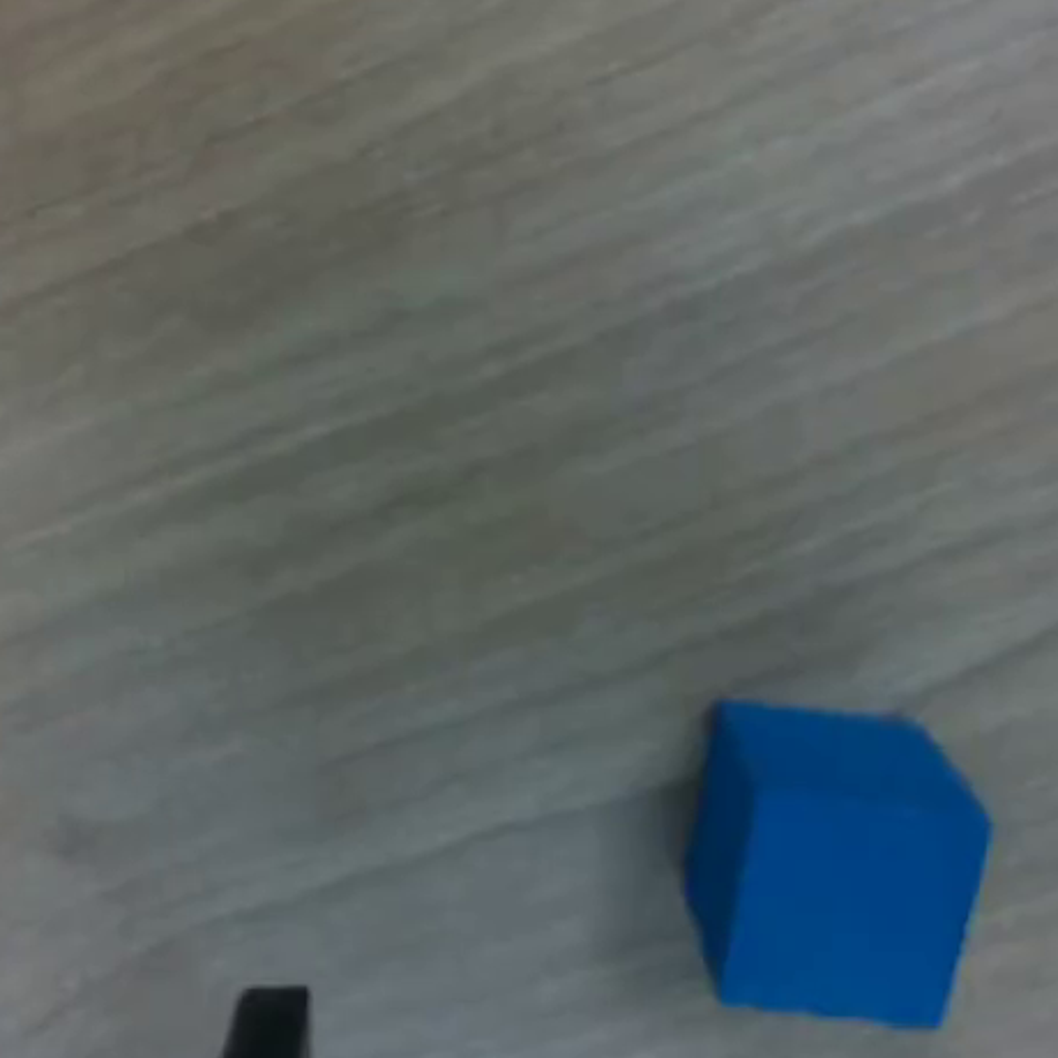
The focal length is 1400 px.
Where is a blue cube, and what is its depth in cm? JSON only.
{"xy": [837, 849], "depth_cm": 15.2}
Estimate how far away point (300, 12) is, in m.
0.152
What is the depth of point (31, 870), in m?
0.182
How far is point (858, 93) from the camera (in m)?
0.153
